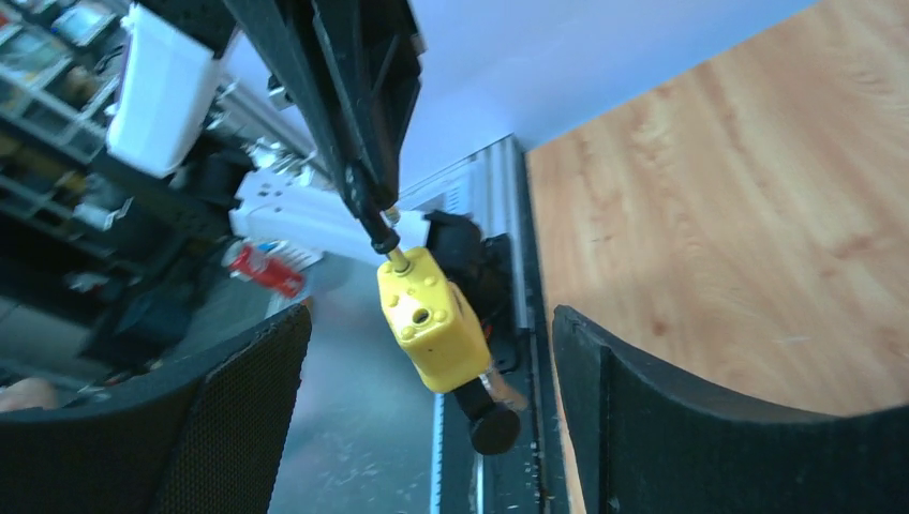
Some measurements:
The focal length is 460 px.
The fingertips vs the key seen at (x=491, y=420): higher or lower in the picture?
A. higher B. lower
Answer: A. higher
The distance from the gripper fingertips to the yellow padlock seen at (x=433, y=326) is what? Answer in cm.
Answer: 1 centimeter
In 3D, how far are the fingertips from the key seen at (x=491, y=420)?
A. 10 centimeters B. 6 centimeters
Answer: B. 6 centimeters
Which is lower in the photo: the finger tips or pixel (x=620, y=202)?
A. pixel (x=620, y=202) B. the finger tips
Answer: B. the finger tips
